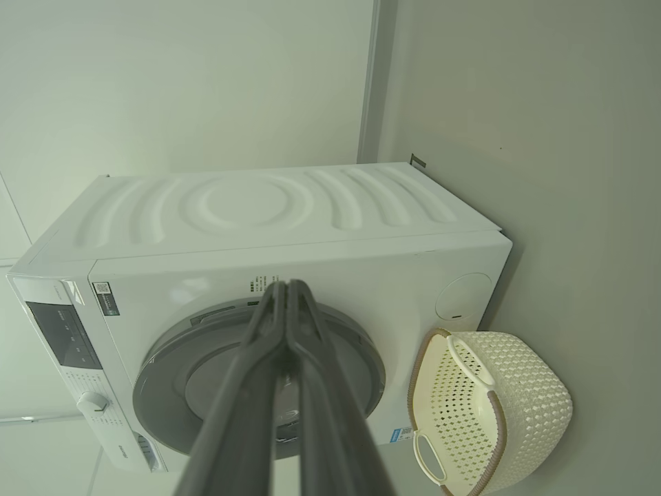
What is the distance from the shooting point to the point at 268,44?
0.70 meters

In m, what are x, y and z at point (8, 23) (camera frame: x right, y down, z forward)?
(-0.616, -0.435, 0.555)

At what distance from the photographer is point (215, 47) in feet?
2.21

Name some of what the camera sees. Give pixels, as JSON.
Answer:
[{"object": "basket", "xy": [491, 406]}, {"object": "machine", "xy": [264, 207]}]

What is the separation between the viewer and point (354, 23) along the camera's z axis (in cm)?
71.3

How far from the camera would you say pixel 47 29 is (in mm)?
577

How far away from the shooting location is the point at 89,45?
605mm

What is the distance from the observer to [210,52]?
67.4cm

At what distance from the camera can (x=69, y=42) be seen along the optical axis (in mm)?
595

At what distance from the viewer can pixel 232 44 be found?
0.68 meters

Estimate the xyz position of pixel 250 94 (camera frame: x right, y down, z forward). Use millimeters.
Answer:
(-176, -342, 732)
